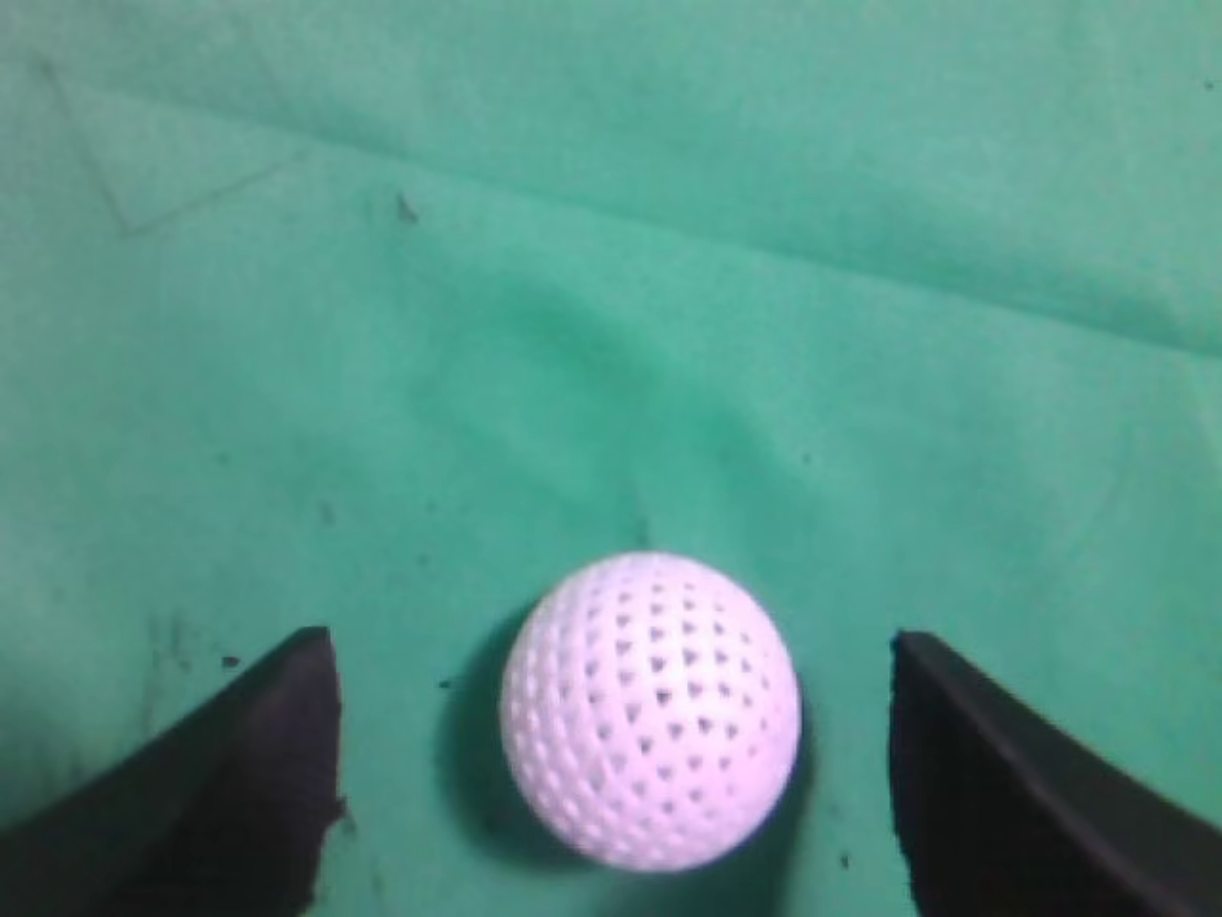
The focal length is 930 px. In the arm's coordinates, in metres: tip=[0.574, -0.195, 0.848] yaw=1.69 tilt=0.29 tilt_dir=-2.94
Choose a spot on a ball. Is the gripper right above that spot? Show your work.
Ball: pixel (650, 713)
Going straight down, the gripper lands at: (606, 620)
Offset right in the picture ≈ 0.006 m
Offset up in the picture ≈ -0.009 m
Picture right, in the arm's axes = (cos(yaw), sin(yaw)) = (cos(1.69), sin(1.69)) = (-0.119, 0.993)
Picture up, in the arm's axes = (-sin(yaw), cos(yaw)) = (-0.993, -0.119)
Move = offset right * picture right + offset up * picture up = 0.006 * (-0.119, 0.993) + (-0.009) * (-0.993, -0.119) = (0.008, 0.007) m
New position = tip + move = (0.574, -0.195) + (0.008, 0.007) = (0.582, -0.188) m
Distance to move = sqrt(0.008^2 + 0.007^2) = 0.011 m
Lined up (within 0.02 m)? 0.011 < 0.02, so yes
